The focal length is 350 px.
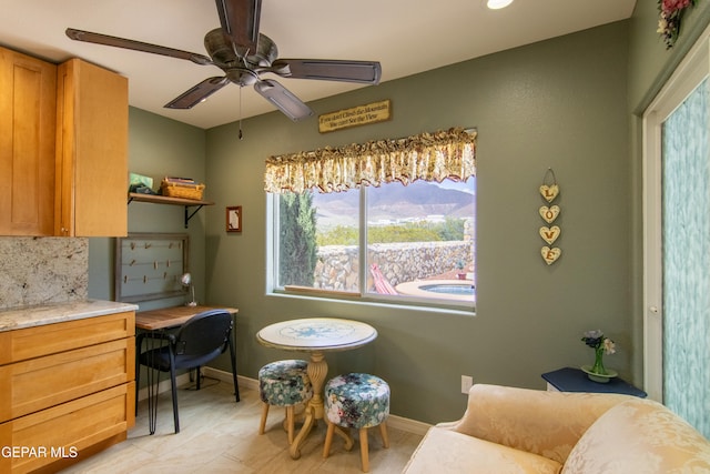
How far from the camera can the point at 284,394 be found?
224 centimetres

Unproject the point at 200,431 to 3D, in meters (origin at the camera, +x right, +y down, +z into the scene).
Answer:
(-1.11, 1.39, 2.47)

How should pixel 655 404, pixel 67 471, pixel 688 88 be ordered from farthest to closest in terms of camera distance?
pixel 67 471
pixel 688 88
pixel 655 404

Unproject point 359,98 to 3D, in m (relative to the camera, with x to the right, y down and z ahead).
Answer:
(0.04, -1.08, 2.70)

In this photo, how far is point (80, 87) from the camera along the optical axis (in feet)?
7.32

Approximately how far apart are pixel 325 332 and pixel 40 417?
1.62m

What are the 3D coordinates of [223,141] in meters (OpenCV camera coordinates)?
(-1.34, -0.97, 3.51)

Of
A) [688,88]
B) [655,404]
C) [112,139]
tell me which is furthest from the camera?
[112,139]

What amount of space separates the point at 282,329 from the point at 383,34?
2003 millimetres

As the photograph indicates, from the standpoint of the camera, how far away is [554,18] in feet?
6.05

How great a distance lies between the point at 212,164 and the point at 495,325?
3.05m

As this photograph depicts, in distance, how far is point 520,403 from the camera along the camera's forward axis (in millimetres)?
1440

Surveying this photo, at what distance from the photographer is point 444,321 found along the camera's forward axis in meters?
2.35

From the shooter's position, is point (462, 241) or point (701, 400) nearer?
point (701, 400)

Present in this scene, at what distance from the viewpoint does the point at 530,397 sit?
145 cm

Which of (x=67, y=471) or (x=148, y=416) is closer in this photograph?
(x=67, y=471)

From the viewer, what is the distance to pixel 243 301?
3316 millimetres

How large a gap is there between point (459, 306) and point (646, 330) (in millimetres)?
978

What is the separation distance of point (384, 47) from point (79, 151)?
2.05m

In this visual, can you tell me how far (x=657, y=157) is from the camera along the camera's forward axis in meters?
1.67

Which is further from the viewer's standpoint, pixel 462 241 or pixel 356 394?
pixel 462 241

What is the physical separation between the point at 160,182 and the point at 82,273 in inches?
39.8

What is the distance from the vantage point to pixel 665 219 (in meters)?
1.61
